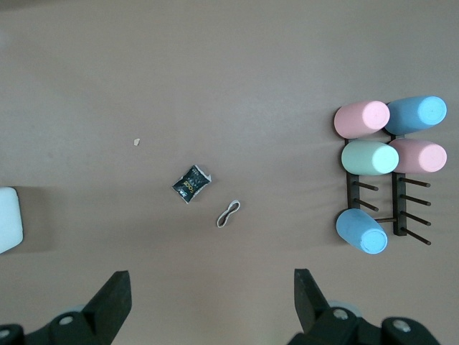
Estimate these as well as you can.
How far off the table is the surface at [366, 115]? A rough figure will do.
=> 12 centimeters
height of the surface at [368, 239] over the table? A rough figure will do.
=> 13 centimeters
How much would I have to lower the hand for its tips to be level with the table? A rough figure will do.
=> 48 centimeters
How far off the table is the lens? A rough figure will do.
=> 64 centimeters
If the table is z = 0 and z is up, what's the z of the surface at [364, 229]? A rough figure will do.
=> 12 centimeters
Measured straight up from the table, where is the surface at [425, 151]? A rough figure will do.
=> 12 centimeters
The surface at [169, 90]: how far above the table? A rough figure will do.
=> 0 centimeters
